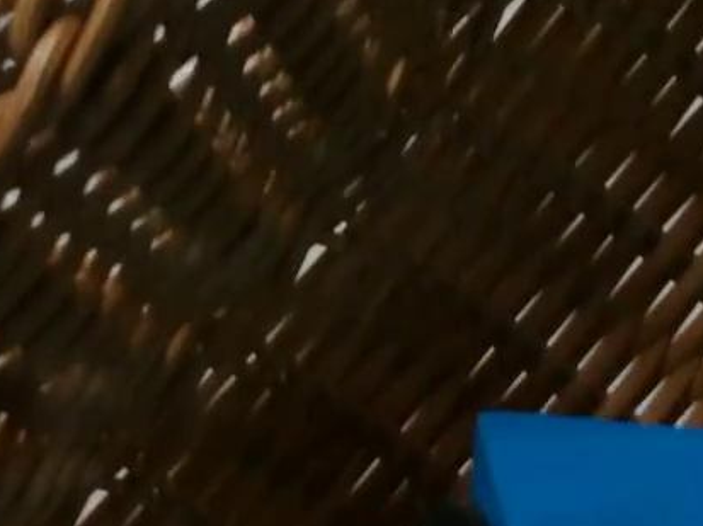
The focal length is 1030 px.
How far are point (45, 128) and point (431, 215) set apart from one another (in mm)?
73

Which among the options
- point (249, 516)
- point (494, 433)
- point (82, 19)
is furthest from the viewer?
point (249, 516)

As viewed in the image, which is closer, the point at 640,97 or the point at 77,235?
the point at 77,235

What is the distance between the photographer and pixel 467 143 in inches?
6.50

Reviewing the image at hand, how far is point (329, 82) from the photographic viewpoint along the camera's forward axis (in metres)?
0.148

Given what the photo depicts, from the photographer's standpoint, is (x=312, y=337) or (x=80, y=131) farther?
(x=312, y=337)

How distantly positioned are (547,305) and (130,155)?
75 millimetres

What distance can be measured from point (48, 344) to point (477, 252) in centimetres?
7.0

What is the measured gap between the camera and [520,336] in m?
0.168

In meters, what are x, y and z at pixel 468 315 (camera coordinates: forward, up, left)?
(0.166, -0.008, -0.019)

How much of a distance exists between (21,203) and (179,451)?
0.056 meters

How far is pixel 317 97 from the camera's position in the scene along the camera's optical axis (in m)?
0.148

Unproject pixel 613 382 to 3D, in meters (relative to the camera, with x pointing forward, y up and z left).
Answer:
(0.168, -0.019, -0.042)

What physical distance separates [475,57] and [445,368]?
0.162ft

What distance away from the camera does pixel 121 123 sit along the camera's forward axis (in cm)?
12.2

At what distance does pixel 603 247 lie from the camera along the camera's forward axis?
0.169 metres

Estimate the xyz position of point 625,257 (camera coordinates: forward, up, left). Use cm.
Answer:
(16.9, 0.1, -4.4)

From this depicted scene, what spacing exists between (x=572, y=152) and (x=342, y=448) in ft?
0.195

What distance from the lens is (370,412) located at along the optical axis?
16.3 cm

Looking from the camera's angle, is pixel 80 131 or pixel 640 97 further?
pixel 640 97

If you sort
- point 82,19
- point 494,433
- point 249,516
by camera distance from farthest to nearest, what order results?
point 249,516 > point 494,433 > point 82,19

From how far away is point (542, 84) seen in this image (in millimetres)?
167

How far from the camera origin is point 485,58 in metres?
0.165
